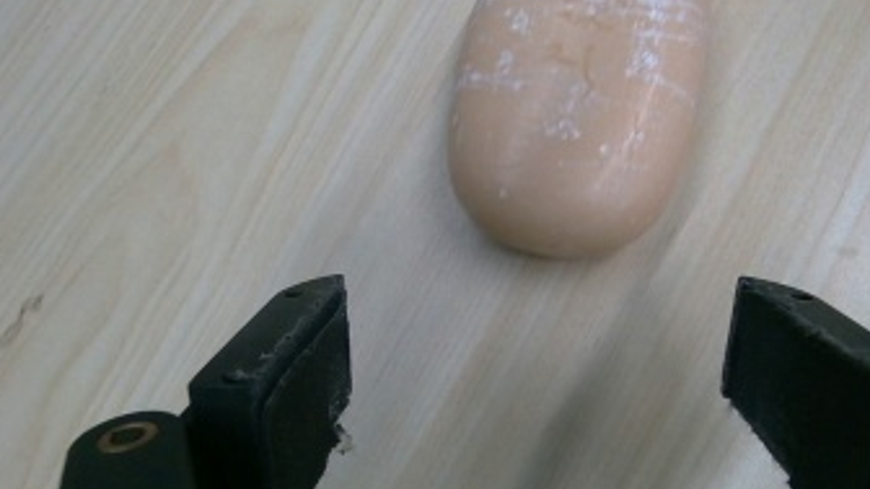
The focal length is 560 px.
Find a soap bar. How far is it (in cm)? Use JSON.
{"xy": [573, 104], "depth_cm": 12.1}
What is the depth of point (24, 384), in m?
0.156
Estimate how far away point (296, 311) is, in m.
0.081
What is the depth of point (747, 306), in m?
0.090
